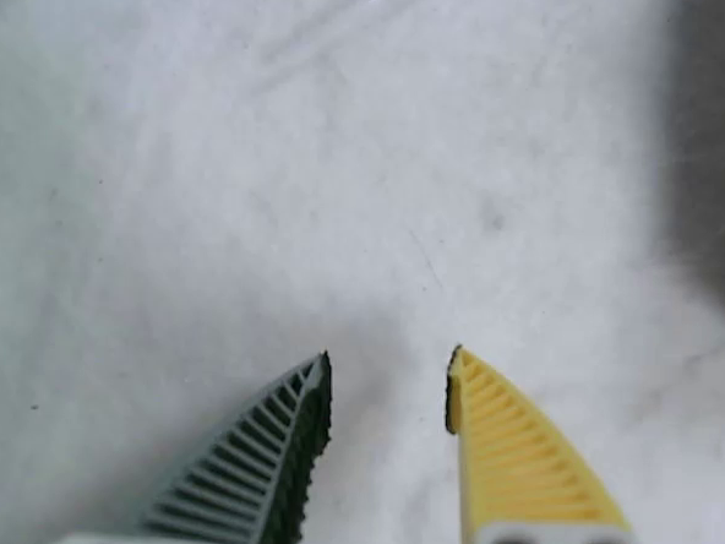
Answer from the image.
| sensor-to-pixel (461,28) distance | 0.16 m. |
| pixel (23,282) depth from viewpoint | 0.15 m. |
| viewer distance to pixel (385,302) | 0.15 m. |
| pixel (609,335) depth from viewpoint | 0.15 m. |
| estimated depth of pixel (660,241) | 0.16 m. |
| camera range to pixel (494,88) | 0.16 m. |
| distance from camera to pixel (657,199) | 0.16 m. |
